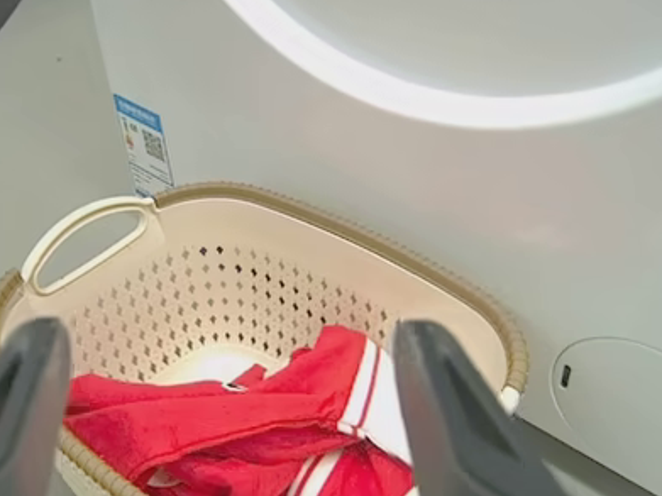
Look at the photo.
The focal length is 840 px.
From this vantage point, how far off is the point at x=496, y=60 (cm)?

46.4cm

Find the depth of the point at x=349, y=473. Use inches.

18.7in

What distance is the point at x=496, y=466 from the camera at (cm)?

9.3cm

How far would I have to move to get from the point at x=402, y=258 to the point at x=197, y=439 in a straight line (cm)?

16.8cm

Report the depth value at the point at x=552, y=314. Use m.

0.500m

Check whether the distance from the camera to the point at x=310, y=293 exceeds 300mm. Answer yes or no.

yes

